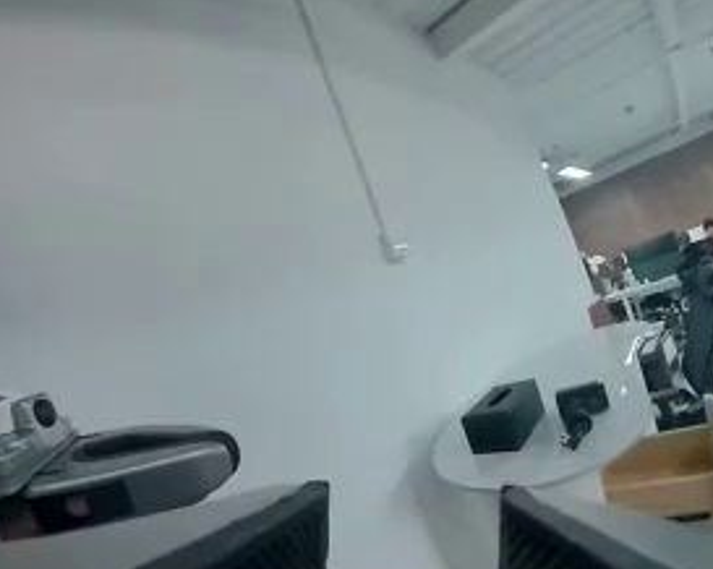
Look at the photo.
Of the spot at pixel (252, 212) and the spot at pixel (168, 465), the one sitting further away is the spot at pixel (252, 212).
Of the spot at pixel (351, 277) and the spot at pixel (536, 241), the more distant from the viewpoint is the spot at pixel (536, 241).
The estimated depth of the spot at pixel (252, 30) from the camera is 46.5 inches.
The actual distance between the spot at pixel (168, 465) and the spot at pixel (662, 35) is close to 152.0 inches.
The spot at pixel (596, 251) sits 223.8 inches from the camera.
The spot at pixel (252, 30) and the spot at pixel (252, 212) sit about 27.4 inches from each other.
